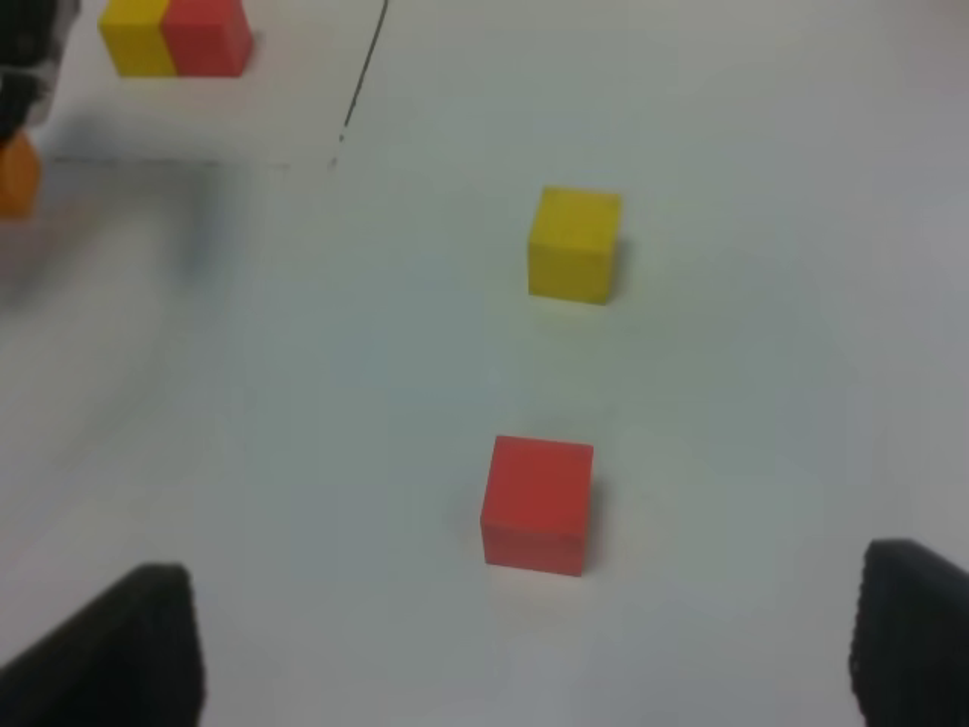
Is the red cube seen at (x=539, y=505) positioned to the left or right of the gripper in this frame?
Easy: right.
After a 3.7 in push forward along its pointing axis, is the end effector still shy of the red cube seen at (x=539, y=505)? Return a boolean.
True
